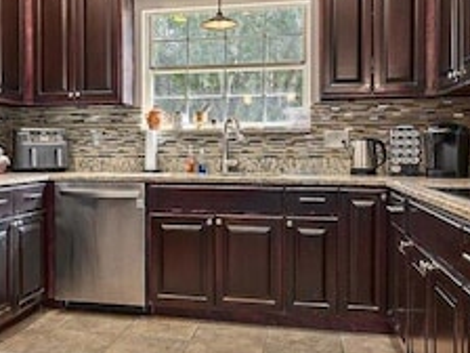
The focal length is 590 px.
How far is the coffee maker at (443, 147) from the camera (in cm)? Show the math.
Edges: (447, 123), (447, 178)
Real span ≈ 32.8 cm
Span in the image = 178 − 123 = 55 px
Depth = focal length × real span / span in the image = 590 × 32.8 / 55 = 351.9 cm
